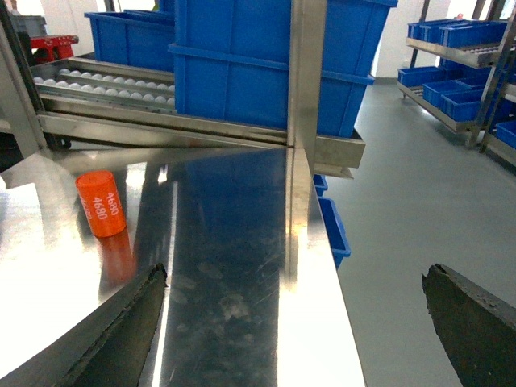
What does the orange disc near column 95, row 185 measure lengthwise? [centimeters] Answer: 9.1 cm.
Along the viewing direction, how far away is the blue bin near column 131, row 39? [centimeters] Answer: 114.2 cm.
